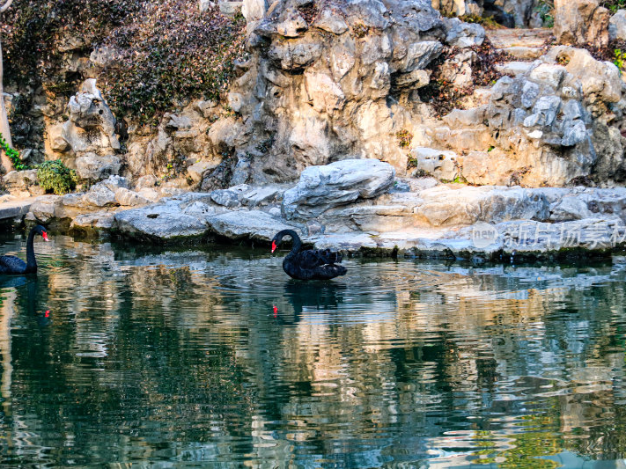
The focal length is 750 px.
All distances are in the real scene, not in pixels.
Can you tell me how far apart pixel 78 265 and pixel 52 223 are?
5.76 meters

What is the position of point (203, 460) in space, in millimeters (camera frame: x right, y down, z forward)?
(-766, 1588, 5284)

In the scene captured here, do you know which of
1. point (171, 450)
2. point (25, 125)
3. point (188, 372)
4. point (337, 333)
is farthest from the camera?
point (25, 125)

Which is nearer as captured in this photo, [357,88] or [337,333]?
[337,333]

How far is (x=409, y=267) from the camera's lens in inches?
510

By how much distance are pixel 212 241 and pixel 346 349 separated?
8.72m

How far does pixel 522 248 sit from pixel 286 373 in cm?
760

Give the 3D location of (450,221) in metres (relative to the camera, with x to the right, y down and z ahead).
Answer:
(2.76, -0.27, 15.09)

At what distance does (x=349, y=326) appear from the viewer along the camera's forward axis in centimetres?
900

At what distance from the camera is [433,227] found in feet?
49.8

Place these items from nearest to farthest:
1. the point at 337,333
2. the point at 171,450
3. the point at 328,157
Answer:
the point at 171,450 → the point at 337,333 → the point at 328,157

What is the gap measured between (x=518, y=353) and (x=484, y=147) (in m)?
11.6

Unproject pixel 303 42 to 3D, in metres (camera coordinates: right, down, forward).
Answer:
(-0.24, -4.85, 19.00)

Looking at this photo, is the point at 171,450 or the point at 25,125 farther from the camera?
the point at 25,125

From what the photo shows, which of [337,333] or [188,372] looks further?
[337,333]

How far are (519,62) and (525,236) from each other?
345 inches

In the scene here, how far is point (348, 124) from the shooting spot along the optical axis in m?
19.5

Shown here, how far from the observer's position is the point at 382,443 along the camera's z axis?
5.49 m

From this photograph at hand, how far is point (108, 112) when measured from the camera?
21314 millimetres

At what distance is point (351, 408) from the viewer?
245 inches

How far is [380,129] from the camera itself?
64.2 ft

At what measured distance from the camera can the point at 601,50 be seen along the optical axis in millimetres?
20758

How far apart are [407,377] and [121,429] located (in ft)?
8.78
